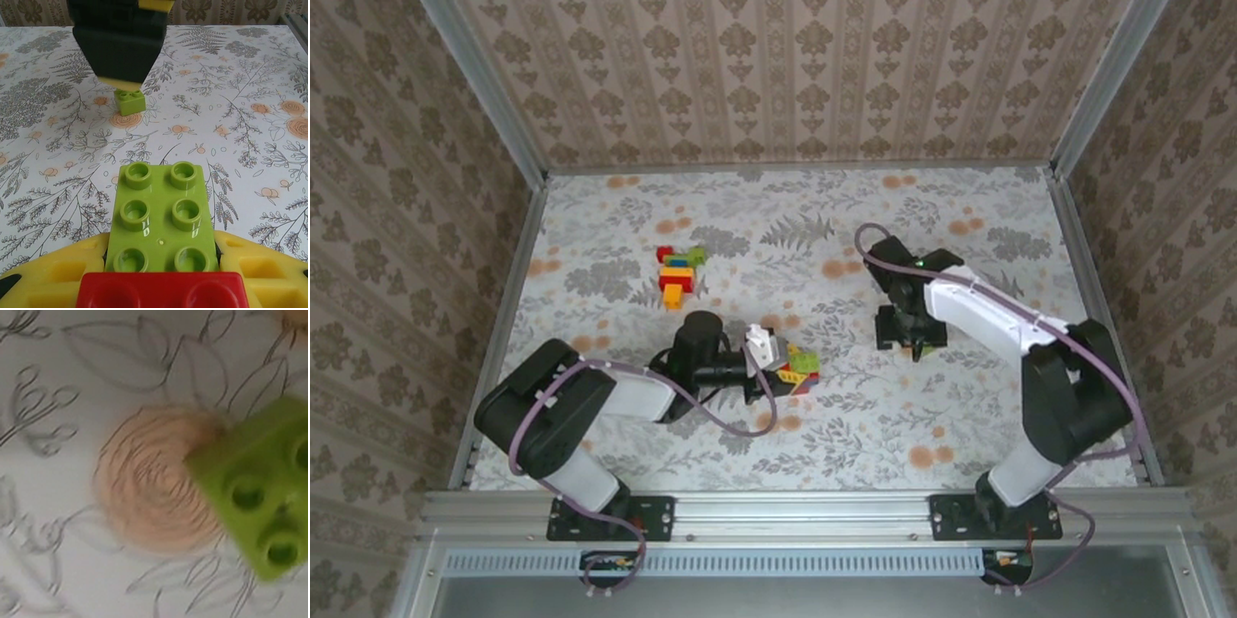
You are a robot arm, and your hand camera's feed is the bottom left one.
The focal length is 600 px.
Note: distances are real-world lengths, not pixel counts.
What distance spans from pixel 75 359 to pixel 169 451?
3.2 cm

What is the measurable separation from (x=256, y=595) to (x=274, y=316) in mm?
73

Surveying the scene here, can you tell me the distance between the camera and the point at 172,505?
0.501ft

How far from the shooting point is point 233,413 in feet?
0.490

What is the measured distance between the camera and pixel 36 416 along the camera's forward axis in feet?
0.471

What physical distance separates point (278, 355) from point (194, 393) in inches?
0.89

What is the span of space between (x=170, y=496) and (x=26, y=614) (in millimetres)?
49

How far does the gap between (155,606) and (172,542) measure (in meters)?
0.019

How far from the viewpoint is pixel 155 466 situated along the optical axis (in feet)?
0.492

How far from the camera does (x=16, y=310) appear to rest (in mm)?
138

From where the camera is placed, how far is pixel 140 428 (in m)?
0.147

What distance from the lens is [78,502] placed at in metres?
0.149

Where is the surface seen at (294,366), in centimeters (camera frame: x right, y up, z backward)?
(3.4, 2.4, -14.9)

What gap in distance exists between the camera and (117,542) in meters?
0.153

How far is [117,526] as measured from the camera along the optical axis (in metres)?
0.152

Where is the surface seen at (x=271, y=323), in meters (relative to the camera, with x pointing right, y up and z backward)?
(0.028, 0.034, -0.146)

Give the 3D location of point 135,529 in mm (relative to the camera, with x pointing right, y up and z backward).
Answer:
(-5, -17, -153)

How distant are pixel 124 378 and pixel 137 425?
12mm
